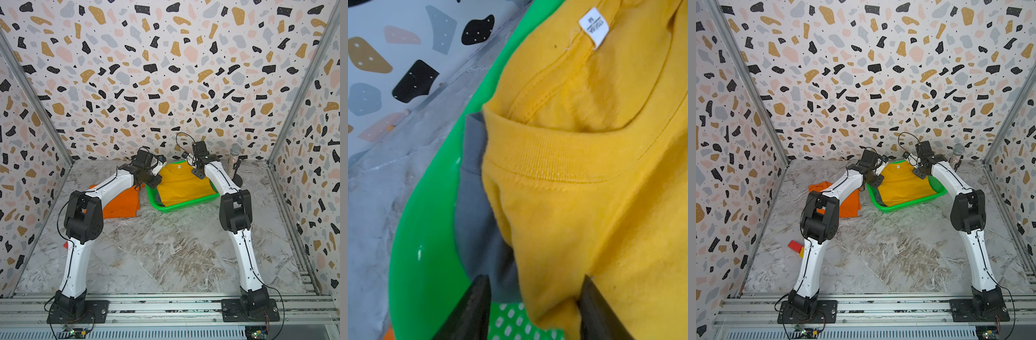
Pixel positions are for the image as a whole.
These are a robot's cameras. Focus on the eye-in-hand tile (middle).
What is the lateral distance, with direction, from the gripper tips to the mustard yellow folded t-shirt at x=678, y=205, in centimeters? Estimate: 7.5 cm to the right.
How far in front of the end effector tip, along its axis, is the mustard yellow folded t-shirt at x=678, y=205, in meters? About 0.019 m along the axis.
